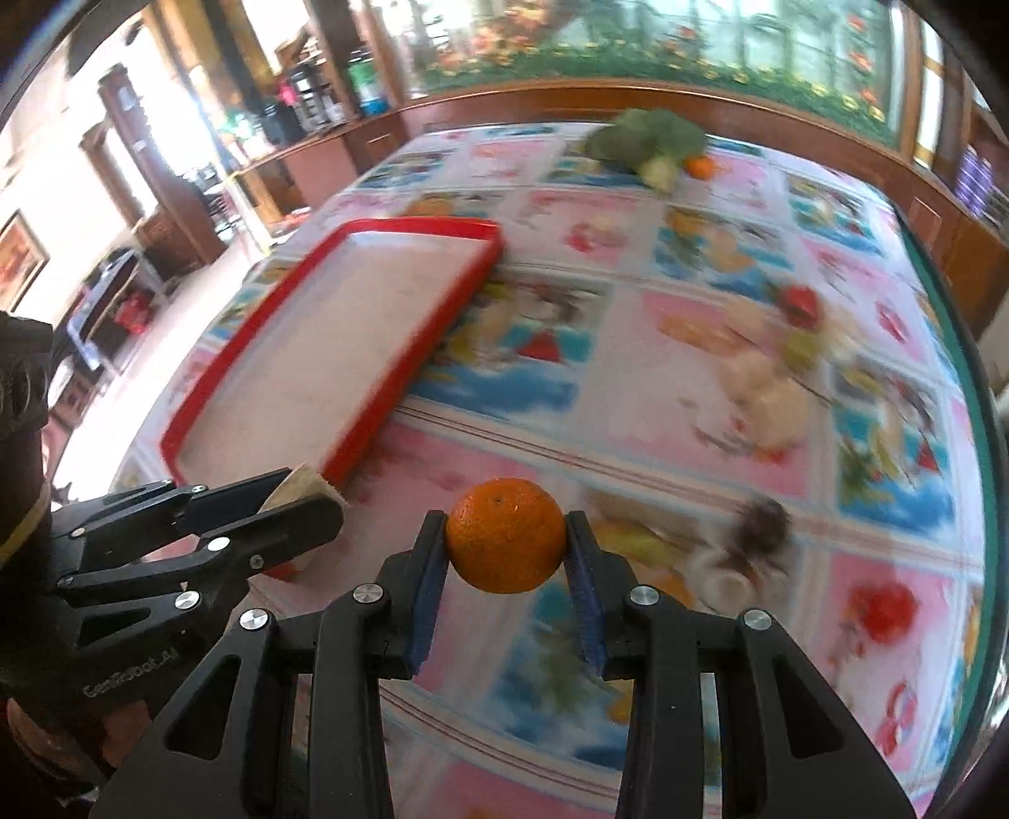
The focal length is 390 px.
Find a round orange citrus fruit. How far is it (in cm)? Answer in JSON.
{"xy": [506, 533], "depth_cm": 10.3}
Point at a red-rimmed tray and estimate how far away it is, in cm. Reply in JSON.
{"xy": [331, 351], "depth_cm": 27.7}
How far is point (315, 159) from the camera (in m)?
1.191
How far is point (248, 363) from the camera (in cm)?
29.6
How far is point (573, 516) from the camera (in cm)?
11.2
